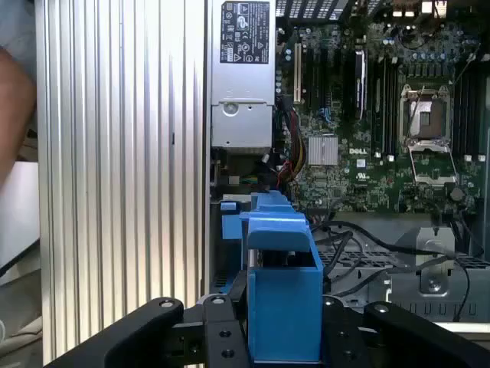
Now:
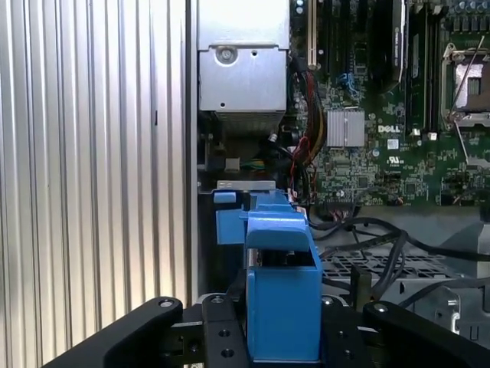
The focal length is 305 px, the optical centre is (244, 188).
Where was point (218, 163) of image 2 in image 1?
[223, 180]
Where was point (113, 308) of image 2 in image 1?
[137, 293]
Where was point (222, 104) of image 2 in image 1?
[227, 142]
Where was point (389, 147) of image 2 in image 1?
[358, 165]
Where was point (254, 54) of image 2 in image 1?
[250, 107]
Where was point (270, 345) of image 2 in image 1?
moved
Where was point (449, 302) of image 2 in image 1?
[385, 282]
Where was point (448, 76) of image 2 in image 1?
[404, 110]
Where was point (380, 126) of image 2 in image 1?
[350, 149]
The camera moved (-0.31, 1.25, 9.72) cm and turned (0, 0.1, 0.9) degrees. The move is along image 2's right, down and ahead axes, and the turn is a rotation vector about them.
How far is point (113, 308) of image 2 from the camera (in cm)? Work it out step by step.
Same point in image 1: (137, 293)
Lens distortion: small
Without the rotation = (137, 293) rotated by (0, -0.1, -0.9) degrees = (138, 295)
Disparity in x = 138 - 113 = 25 px
Pixels from centre = 138 - 244 = -106 px
Depth = (focal length * move right - pixels from centre * move ahead) / disparity = (305 * (-0.31) - (-106) * 9.72) / 25 = (-94.55 - (-1030.32)) / 25 = 935.77 / 25 = 37.4 cm
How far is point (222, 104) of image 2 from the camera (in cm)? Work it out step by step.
Same point in image 1: (227, 142)
Lens distortion: small
Without the rotation = (227, 142) rotated by (0, -0.1, -0.9) degrees = (226, 142)
Disparity in y = 142 - 104 = 38 px
Pixels from centre = 142 - 188 = -46 px
Depth = (focal length * move down - pixels from centre * move ahead) / disparity = (305 * 1.25 - (-46) * 9.72) / 38 = (381.25 - (-447.12)) / 38 = 828.37 / 38 = 21.8 cm
